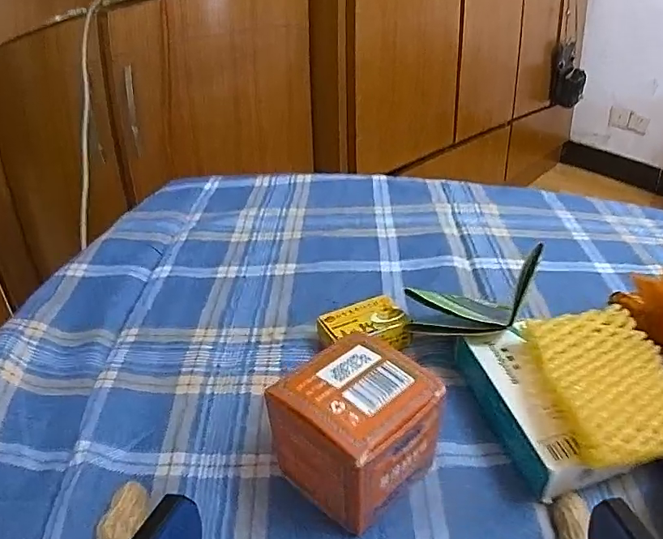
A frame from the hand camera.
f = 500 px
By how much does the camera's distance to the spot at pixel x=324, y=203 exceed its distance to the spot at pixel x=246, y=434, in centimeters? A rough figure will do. 20
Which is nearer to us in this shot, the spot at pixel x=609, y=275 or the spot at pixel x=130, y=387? spot at pixel x=130, y=387
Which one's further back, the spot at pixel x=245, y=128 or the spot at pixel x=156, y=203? spot at pixel x=245, y=128
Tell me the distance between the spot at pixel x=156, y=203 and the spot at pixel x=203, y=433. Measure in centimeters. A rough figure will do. 27
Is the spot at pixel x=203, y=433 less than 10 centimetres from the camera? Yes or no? no
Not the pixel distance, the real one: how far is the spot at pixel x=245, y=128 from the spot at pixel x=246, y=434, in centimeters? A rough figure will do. 69
